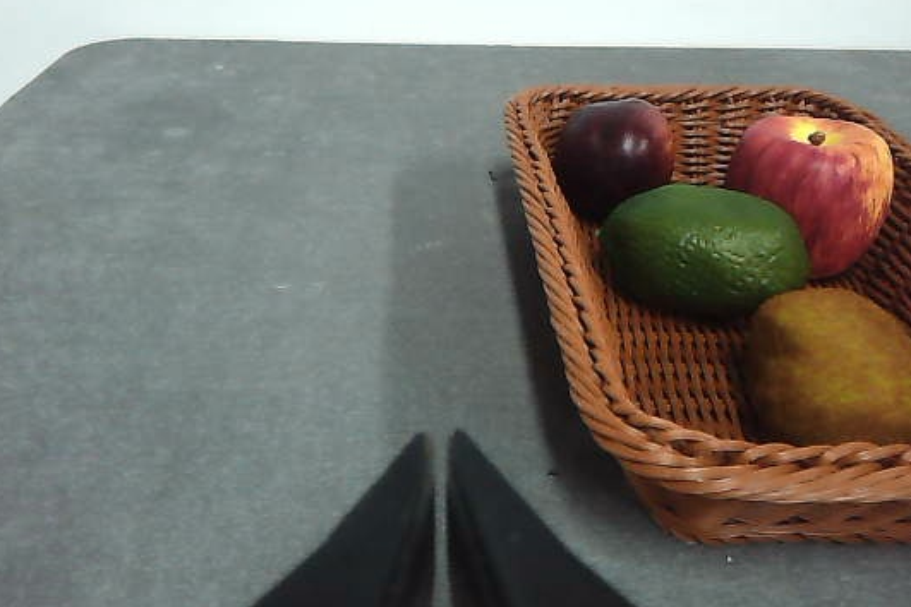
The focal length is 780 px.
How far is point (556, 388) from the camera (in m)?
0.31
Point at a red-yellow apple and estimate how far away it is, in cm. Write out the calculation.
Location: (824, 168)
Opposite edges: (762, 119), (874, 235)
Span in the image = √((874 - 762)² + (235 - 119)²) = 161 px
Real span ≈ 7.1 cm
Distance = focal length · real span / span in the image = 780 · 7.1 / 161 = 34.4 cm
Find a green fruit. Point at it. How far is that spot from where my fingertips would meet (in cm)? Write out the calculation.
Where the fingertips would meet: pixel (448, 455), depth ≈ 12.3 cm
Green fruit: pixel (693, 249), depth ≈ 31.8 cm
Ahead = object depth - fingertip depth = 31.8 - 12.3 = 19.5 cm
Right of the fingertips ≈ 10.2 cm
Down from the fingertips ≈ -3.7 cm
Total distance = √(ahead² + right² + down²) = √(19.5² + 10.2² + (-3.7)²) = 22.3 cm
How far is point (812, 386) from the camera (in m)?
0.26
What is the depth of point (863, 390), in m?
0.25
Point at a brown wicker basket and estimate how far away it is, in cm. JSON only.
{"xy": [656, 391], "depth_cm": 30.2}
